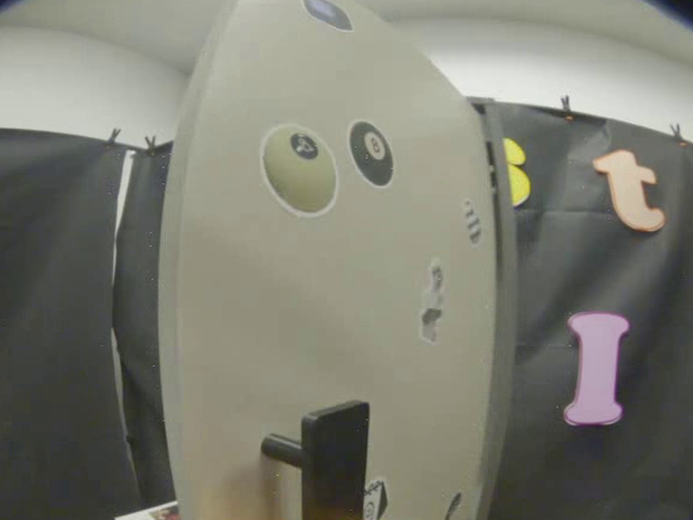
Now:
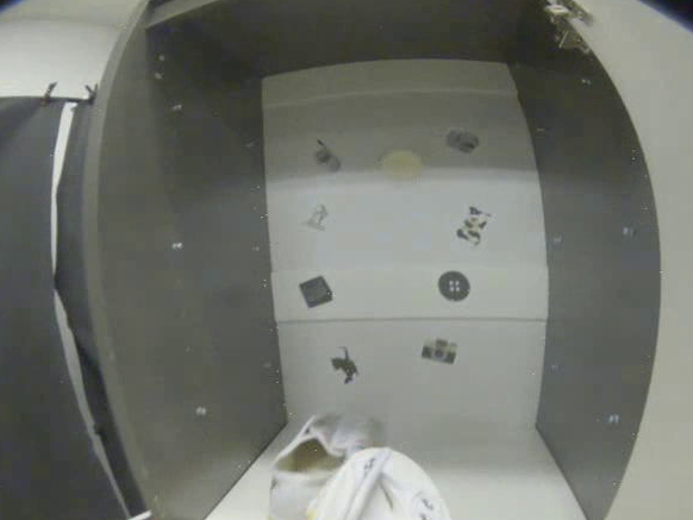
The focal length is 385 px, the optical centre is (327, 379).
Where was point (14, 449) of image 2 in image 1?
[60, 444]
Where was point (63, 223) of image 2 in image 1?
[122, 264]
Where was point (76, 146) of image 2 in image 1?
[135, 194]
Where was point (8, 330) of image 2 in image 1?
[69, 348]
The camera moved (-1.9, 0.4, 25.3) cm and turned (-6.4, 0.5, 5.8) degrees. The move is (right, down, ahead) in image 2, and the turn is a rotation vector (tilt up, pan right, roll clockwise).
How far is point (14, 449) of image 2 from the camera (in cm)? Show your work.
Same point in image 1: (60, 444)
Lens distortion: too large to triangulate
Depth ≈ 67.5 cm
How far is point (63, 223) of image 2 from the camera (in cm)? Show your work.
Same point in image 1: (122, 264)
Lens distortion: too large to triangulate
Depth ≈ 73.7 cm
